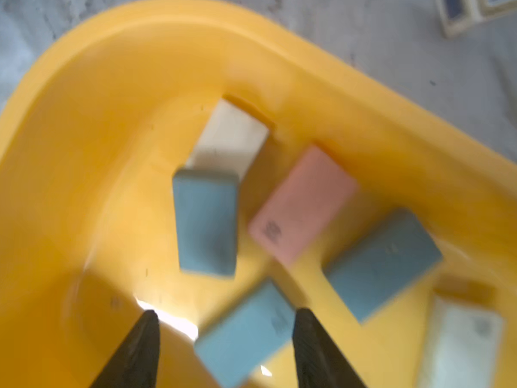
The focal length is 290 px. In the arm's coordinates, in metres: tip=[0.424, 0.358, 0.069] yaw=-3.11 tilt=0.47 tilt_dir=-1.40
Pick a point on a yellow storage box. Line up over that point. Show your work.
Yellow storage box: at (22, 171)
Going straight down, the gripper lands at: (236, 279)
Gap right in the image: about -0.056 m
Gap up in the image: about 0.048 m
Image right, in the arm's axes = (cos(yaw), sin(yaw)) = (cos(-3.11), sin(-3.11)) = (-1.000, -0.032)
Image up, in the arm's axes = (-sin(yaw), cos(yaw)) = (0.032, -1.000)
Move = gap right * image right + gap up * image up = -0.056 * (-1.000, -0.032) + 0.048 * (0.032, -1.000) = (0.058, -0.046) m
Goal = tip + move = (0.424, 0.358) + (0.058, -0.046) = (0.482, 0.312) m
Length of the move = sqrt(0.058^2 + (-0.046)^2) = 0.074 m
Lined up already (within 0.02 m)? 0.074 >= 0.02, so no
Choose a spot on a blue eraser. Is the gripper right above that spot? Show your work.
Blue eraser: at (245, 339)
Going straight down, the gripper lands at: (236, 279)
Gap right in the image: about 0.004 m
Gap up in the image: about -0.019 m
Image right, in the arm's axes = (cos(yaw), sin(yaw)) = (cos(-3.11), sin(-3.11)) = (-1.000, -0.032)
Image up, in the arm's axes = (-sin(yaw), cos(yaw)) = (0.032, -1.000)
Move = gap right * image right + gap up * image up = 0.004 * (-1.000, -0.032) + (-0.019) * (0.032, -1.000) = (-0.005, 0.019) m
Goal = tip + move = (0.424, 0.358) + (-0.005, 0.019) = (0.419, 0.377) m
Length of the move = sqrt((-0.005)^2 + 0.019^2) = 0.01965 m
Lined up (within 0.02 m)? 0.01965 < 0.02, so yes
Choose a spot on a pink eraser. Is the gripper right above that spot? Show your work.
Pink eraser: at (304, 208)
Going straight down, the gripper lands at: (236, 279)
Gap right in the image: about 0.028 m
Gap up in the image: about 0.033 m
Image right, in the arm's axes = (cos(yaw), sin(yaw)) = (cos(-3.11), sin(-3.11)) = (-1.000, -0.032)
Image up, in the arm's axes = (-sin(yaw), cos(yaw)) = (0.032, -1.000)
Move = gap right * image right + gap up * image up = 0.028 * (-1.000, -0.032) + 0.033 * (0.032, -1.000) = (-0.027, -0.034) m
Goal = tip + move = (0.424, 0.358) + (-0.027, -0.034) = (0.397, 0.324) m
Length of the move = sqrt((-0.027)^2 + (-0.034)^2) = 0.043 m
Lined up (within 0.02 m)? 0.043 >= 0.02, so no
